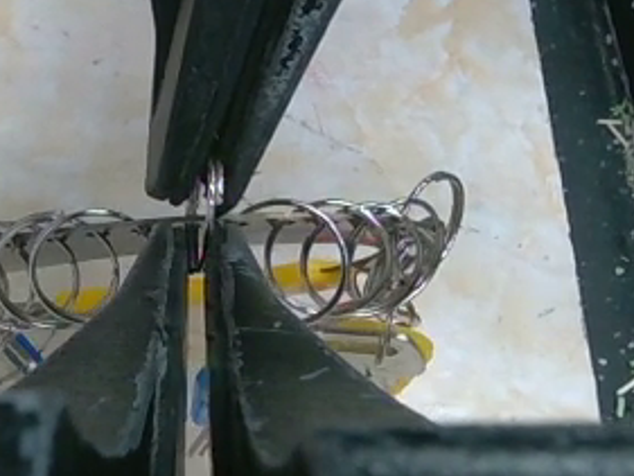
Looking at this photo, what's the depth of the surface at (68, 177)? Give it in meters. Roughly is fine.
approximately 0.26 meters

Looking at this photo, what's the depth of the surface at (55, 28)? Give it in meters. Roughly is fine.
approximately 0.29 meters

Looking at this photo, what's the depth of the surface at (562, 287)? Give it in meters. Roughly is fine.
approximately 0.28 meters

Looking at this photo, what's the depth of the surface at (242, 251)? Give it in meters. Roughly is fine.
approximately 0.13 meters

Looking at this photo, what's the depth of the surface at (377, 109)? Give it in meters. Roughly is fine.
approximately 0.30 meters

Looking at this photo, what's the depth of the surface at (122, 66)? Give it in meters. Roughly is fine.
approximately 0.29 meters

